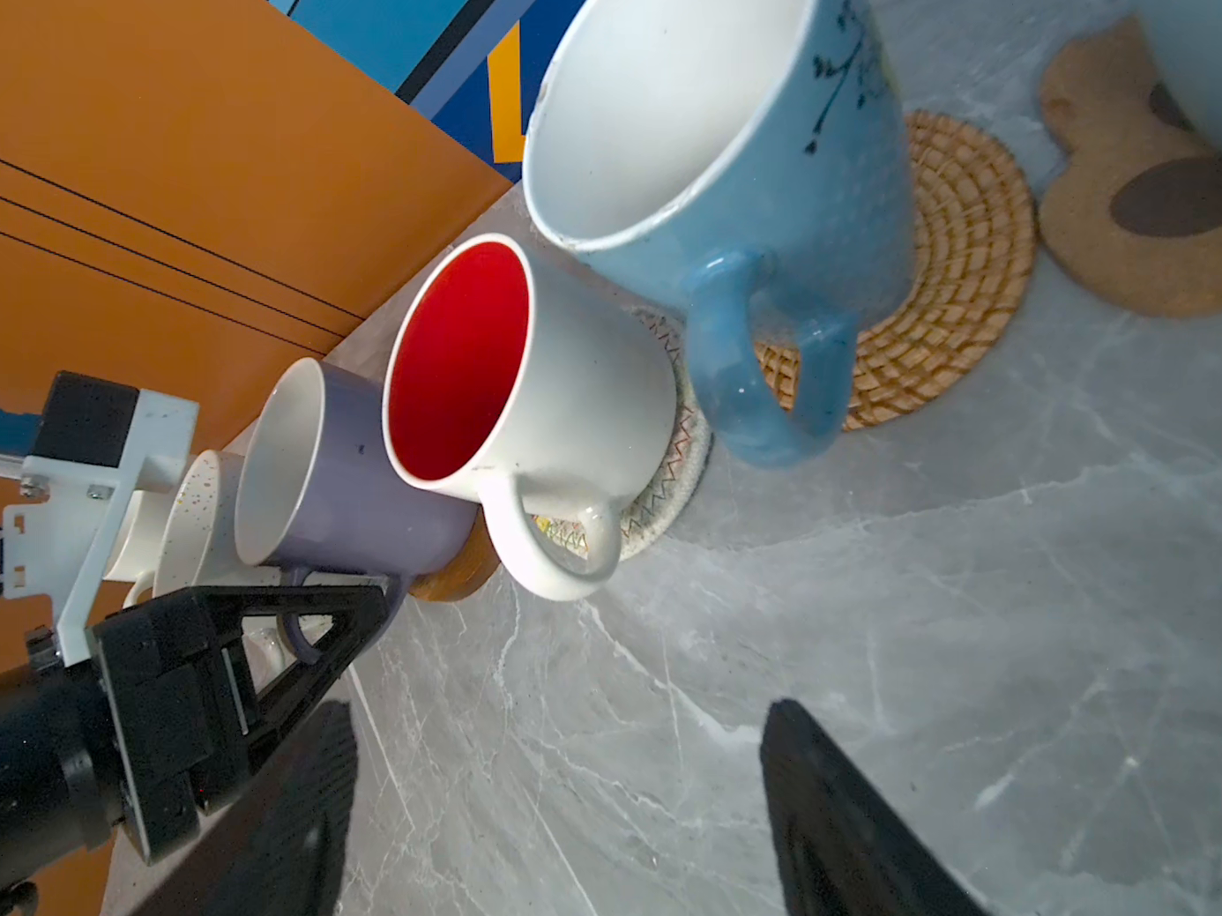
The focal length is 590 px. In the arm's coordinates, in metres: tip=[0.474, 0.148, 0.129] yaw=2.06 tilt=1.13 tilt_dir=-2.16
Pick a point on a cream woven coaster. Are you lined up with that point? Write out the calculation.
Cream woven coaster: pixel (684, 449)
Going straight down, the gripper lands at: (843, 716)
Offset right in the picture ≈ -0.039 m
Offset up in the picture ≈ 0.084 m
Picture right, in the arm's axes = (cos(yaw), sin(yaw)) = (cos(2.06), sin(2.06)) = (-0.470, 0.883)
Picture up, in the arm's axes = (-sin(yaw), cos(yaw)) = (-0.883, -0.470)
Move = offset right × picture right + offset up × picture up = -0.039 × (-0.470, 0.883) + 0.084 × (-0.883, -0.470) = (-0.056, -0.074) m
Target = tip + move = (0.474, 0.148) + (-0.056, -0.074) = (0.418, 0.074) m
Distance to move = √((-0.056)² + (-0.074)²) = 0.093 m
Lined up (within 0.02 m)? 0.093 ≥ 0.02, so no
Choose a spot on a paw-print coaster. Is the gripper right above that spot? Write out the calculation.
Paw-print coaster: pixel (1205, 283)
Going straight down, the gripper lands at: (843, 716)
Offset right in the picture ≈ 0.102 m
Offset up in the picture ≈ 0.084 m
Picture right, in the arm's axes = (cos(yaw), sin(yaw)) = (cos(2.06), sin(2.06)) = (-0.470, 0.883)
Picture up, in the arm's axes = (-sin(yaw), cos(yaw)) = (-0.883, -0.470)
Move = offset right × picture right + offset up × picture up = 0.102 × (-0.470, 0.883) + 0.084 × (-0.883, -0.470) = (-0.122, 0.051) m
Target = tip + move = (0.474, 0.148) + (-0.122, 0.051) = (0.352, 0.199) m
Distance to move = √((-0.122)² + 0.051²) = 0.132 m
Lined up (within 0.02 m)? 0.132 ≥ 0.02, so no
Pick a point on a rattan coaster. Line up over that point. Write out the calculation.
Rattan coaster: pixel (967, 247)
Going straight down, the gripper lands at: (843, 716)
Offset right in the picture ≈ 0.063 m
Offset up in the picture ≈ 0.117 m
Picture right, in the arm's axes = (cos(yaw), sin(yaw)) = (cos(2.06), sin(2.06)) = (-0.470, 0.883)
Picture up, in the arm's axes = (-sin(yaw), cos(yaw)) = (-0.883, -0.470)
Move = offset right × picture right + offset up × picture up = 0.063 × (-0.470, 0.883) + 0.117 × (-0.883, -0.470) = (-0.133, 0.001) m
Target = tip + move = (0.474, 0.148) + (-0.133, 0.001) = (0.341, 0.149) m
Distance to move = √((-0.133)² + 0.001²) = 0.133 m
Lined up before moving (within 0.02 m)? 0.133 ≥ 0.02, so no
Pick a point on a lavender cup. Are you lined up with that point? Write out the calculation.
Lavender cup: pixel (345, 485)
Going straight down, the gripper lands at: (843, 716)
Offset right in the picture ≈ -0.147 m
Offset up in the picture ≈ 0.077 m
Picture right, in the arm's axes = (cos(yaw), sin(yaw)) = (cos(2.06), sin(2.06)) = (-0.470, 0.883)
Picture up, in the arm's axes = (-sin(yaw), cos(yaw)) = (-0.883, -0.470)
Move = offset right × picture right + offset up × picture up = -0.147 × (-0.470, 0.883) + 0.077 × (-0.883, -0.470) = (0.001, -0.166) m
Target = tip + move = (0.474, 0.148) + (0.001, -0.166) = (0.475, -0.018) m
Distance to move = √(0.001² + (-0.166)²) = 0.166 m
Lined up (within 0.02 m)? 0.166 ≥ 0.02, so no
